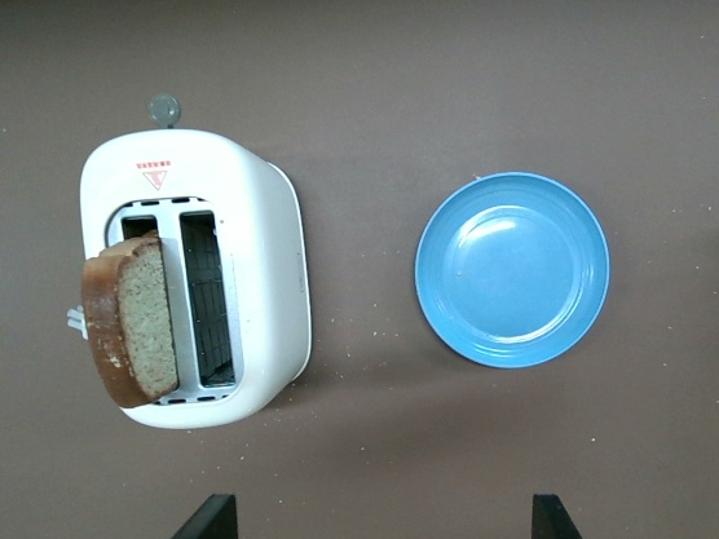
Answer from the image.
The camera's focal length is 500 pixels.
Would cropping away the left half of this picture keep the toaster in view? no
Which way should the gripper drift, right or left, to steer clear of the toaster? right
